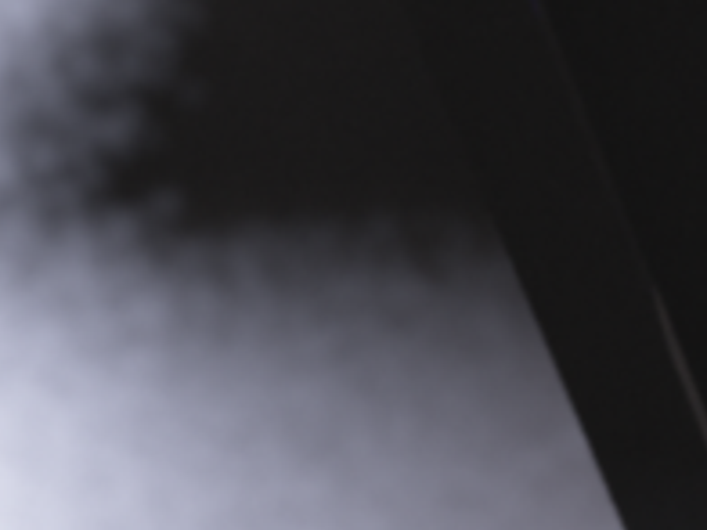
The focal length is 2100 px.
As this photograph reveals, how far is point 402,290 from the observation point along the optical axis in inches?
5.04

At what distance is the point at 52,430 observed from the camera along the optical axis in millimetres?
132

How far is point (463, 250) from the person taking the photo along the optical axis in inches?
5.00

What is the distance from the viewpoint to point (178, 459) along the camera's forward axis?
133 millimetres

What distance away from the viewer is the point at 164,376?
0.131 metres
